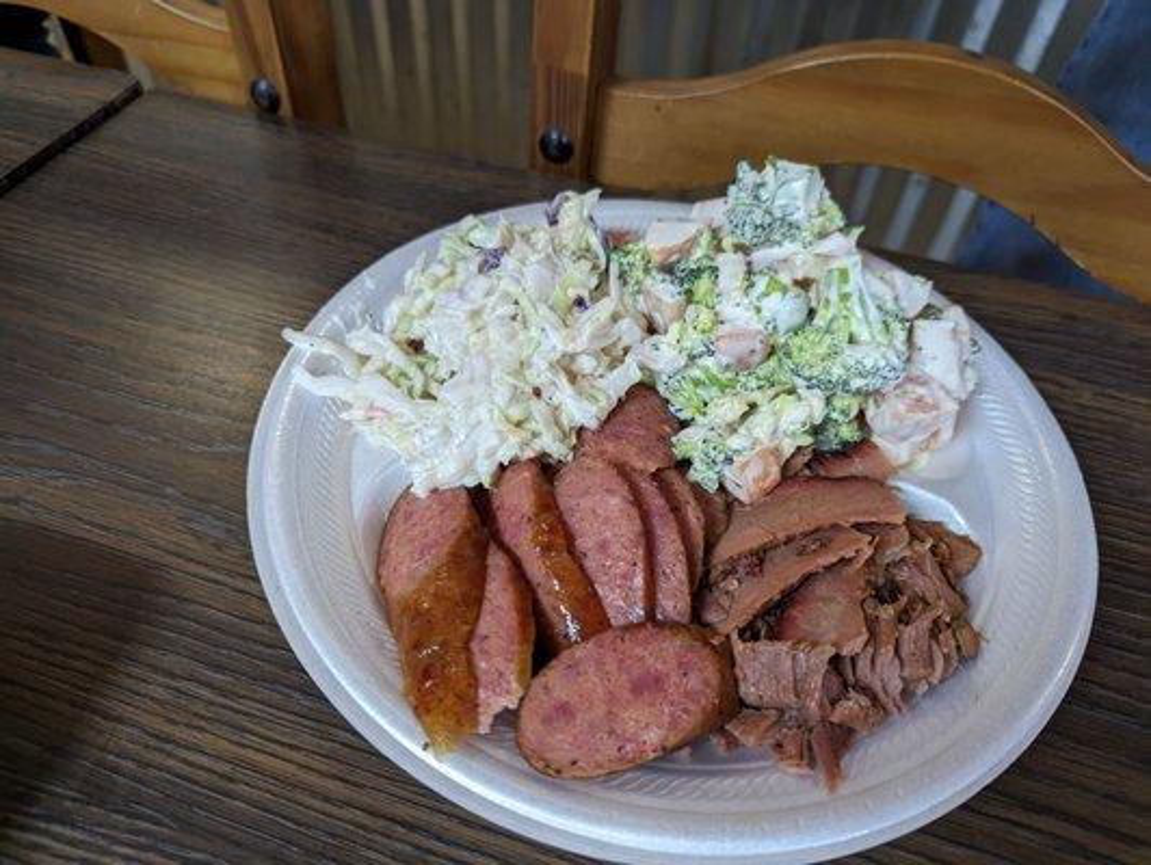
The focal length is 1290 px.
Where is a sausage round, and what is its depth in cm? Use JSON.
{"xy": [624, 701], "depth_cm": 33.6}
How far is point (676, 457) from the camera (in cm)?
39.8
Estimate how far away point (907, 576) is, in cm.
37.3
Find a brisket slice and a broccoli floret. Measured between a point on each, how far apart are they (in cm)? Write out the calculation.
Brisket slice: pixel (805, 513), depth ≈ 38.0 cm
Broccoli floret: pixel (840, 362), depth ≈ 38.7 cm
Difference across the image ≈ 4.7 cm
Depth difference = 38.7 − 38.0 = 0.7 cm
Straight-line distance = √(difference across the image² + depth difference²) = √(4.7² + 0.7²) = 4.8 cm
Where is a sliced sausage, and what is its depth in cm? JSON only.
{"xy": [435, 606], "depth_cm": 34.9}
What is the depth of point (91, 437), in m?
0.411
